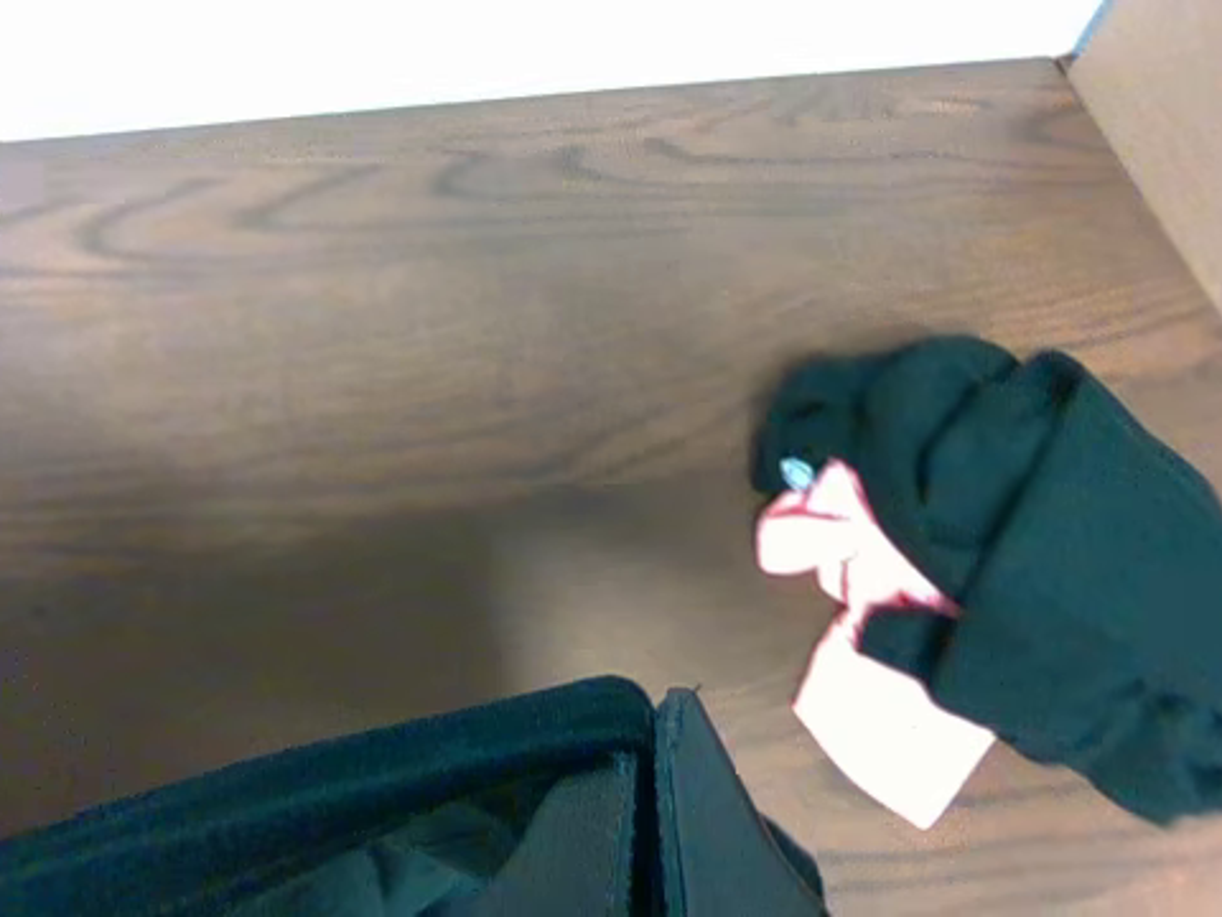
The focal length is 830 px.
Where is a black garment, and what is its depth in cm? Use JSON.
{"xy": [1131, 653], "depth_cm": 37.8}
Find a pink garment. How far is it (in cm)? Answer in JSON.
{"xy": [894, 739], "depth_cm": 43.5}
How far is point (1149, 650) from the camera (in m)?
0.377
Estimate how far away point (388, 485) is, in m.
0.493
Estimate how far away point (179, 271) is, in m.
0.549
